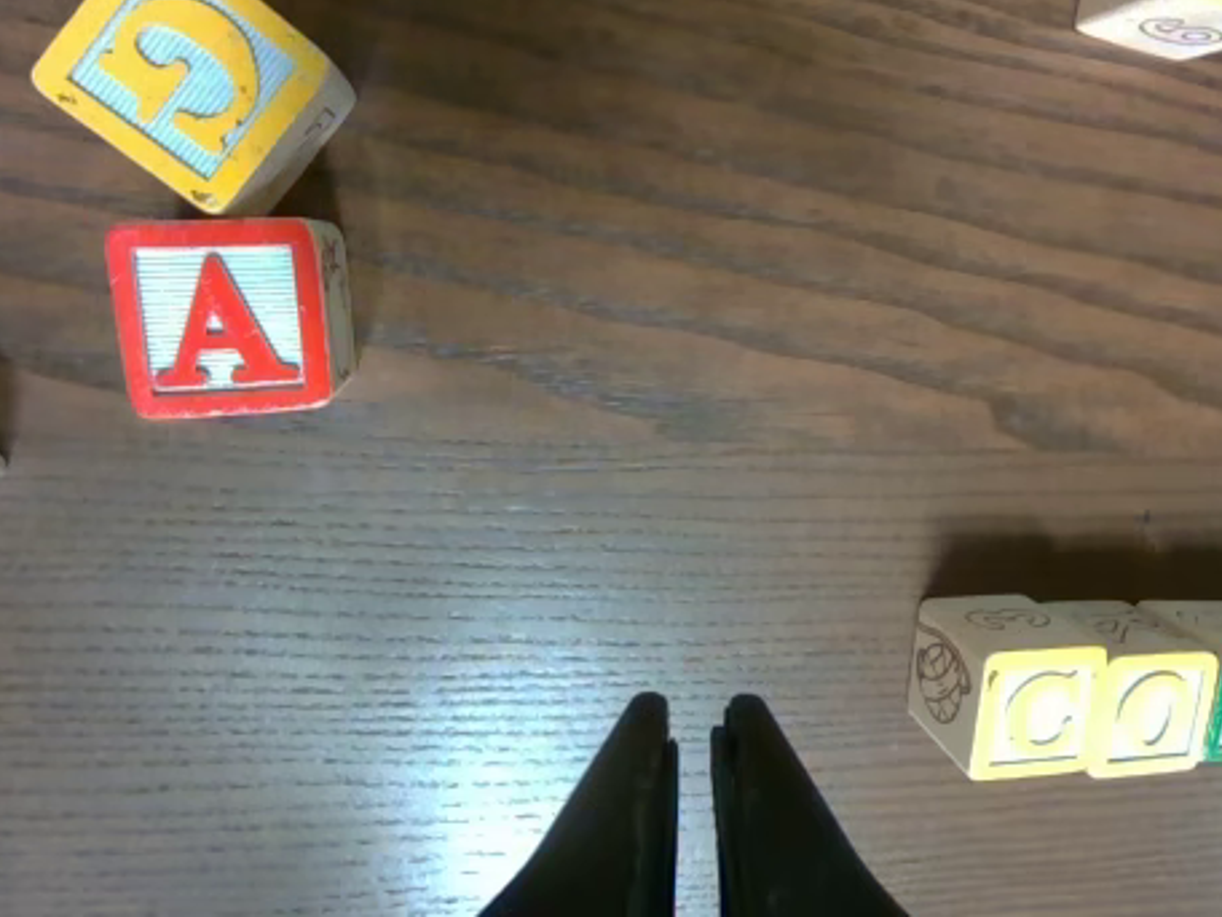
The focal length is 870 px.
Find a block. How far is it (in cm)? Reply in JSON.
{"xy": [186, 73], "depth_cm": 12.6}
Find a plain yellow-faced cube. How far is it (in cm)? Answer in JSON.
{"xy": [1161, 666], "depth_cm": 19.2}
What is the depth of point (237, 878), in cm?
18.5
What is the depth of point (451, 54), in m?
0.162
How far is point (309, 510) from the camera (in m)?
0.173
